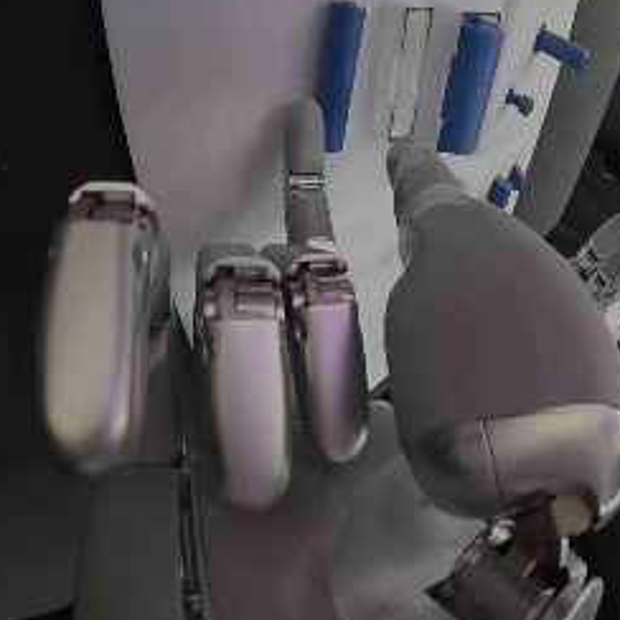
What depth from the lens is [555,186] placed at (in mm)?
465

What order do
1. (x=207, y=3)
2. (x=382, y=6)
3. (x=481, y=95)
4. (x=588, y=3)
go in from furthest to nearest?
(x=588, y=3), (x=481, y=95), (x=382, y=6), (x=207, y=3)

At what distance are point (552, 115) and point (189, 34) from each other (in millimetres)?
406

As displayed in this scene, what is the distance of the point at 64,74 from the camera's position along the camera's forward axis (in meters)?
0.081

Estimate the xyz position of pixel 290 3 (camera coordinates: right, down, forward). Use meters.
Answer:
(-0.010, -0.086, 0.101)

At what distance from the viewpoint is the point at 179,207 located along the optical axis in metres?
0.125

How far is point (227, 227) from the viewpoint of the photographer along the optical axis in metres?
0.144

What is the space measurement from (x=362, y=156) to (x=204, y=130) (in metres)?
0.085

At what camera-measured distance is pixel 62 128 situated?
0.294ft

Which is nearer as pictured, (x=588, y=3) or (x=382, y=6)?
(x=382, y=6)

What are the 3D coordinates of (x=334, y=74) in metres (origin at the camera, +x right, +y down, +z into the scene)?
(0.008, -0.071, 0.116)

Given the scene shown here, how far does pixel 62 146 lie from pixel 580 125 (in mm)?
643

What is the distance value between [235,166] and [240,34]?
0.042 meters

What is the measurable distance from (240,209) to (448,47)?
0.382 ft

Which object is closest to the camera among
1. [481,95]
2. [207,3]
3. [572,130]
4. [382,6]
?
[207,3]

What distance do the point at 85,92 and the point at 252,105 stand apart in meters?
0.060

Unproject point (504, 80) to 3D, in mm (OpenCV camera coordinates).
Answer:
(138, -127, 191)

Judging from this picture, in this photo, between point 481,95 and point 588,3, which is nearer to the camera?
point 481,95

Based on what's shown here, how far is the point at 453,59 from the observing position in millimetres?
137

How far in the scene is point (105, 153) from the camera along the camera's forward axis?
10.3 cm

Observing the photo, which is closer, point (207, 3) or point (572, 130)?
point (207, 3)

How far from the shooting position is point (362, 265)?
8.69 inches

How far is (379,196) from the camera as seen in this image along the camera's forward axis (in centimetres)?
19.2
